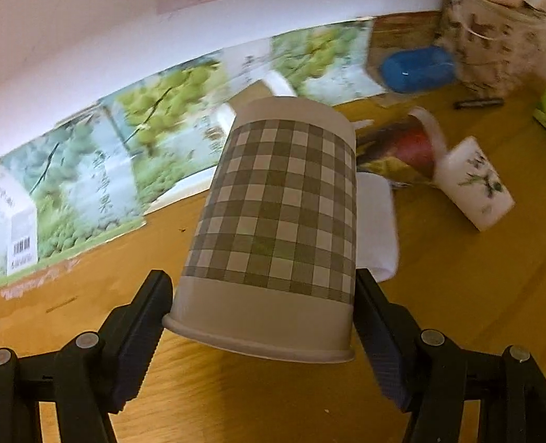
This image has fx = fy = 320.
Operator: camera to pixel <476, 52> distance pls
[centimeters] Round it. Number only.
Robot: 36
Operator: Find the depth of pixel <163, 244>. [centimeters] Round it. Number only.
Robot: 31
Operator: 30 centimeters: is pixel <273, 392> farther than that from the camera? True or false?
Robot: false
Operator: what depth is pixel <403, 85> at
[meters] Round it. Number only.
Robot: 0.39
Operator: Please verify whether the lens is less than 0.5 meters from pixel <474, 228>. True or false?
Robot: true
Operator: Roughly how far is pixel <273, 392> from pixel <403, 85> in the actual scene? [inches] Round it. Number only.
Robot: 16
